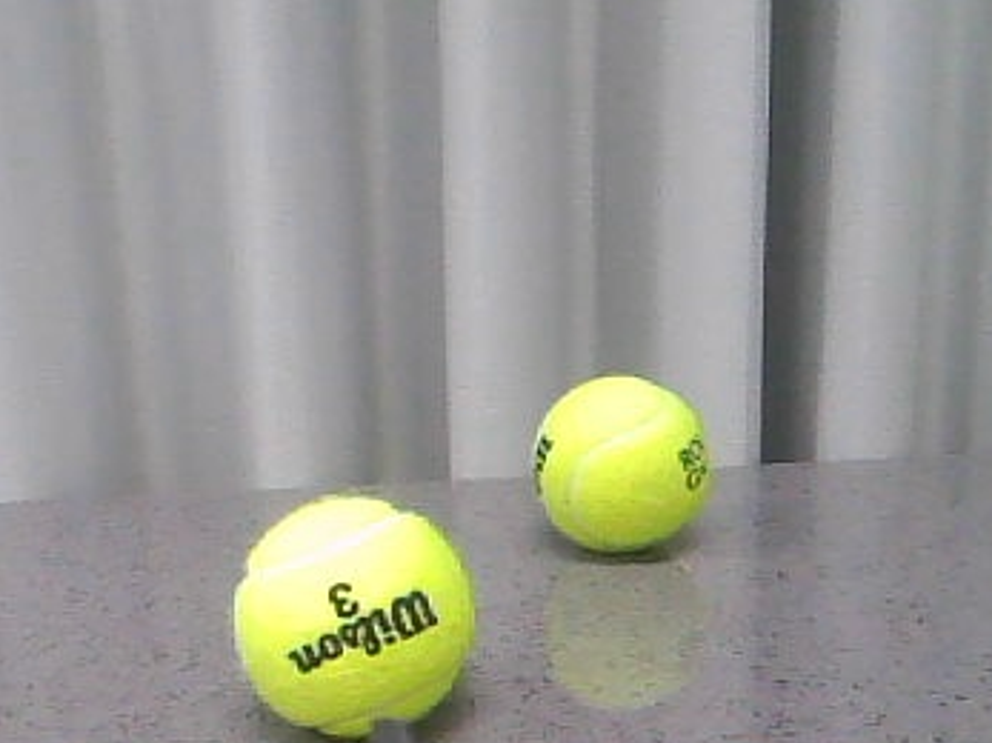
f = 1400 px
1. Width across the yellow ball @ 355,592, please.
2.6 inches
